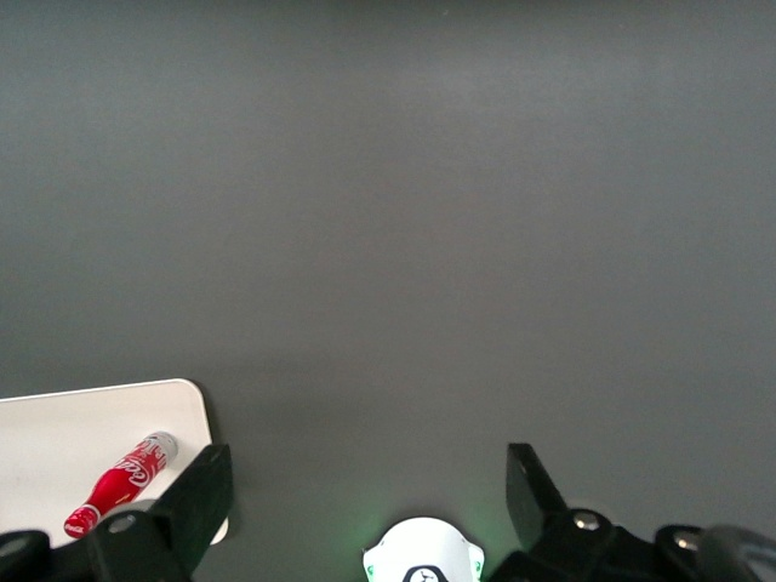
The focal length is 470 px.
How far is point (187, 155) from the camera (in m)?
0.599
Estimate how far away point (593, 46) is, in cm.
57.8
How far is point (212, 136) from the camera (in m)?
0.595
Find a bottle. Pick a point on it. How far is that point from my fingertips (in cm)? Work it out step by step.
Where the fingertips would meet: at (364, 452), depth ≈ 15.5 cm
Bottle: at (130, 475), depth ≈ 58.6 cm
Ahead = object depth − fingertip depth = 58.6 − 15.5 = 43.1 cm
Right of the fingertips ≈ -32.4 cm
Down from the fingertips ≈ 18.0 cm
Distance = √(ahead² + right² + down²) = √(43.1² + (-32.4)² + 18.0²) = 56.8 cm
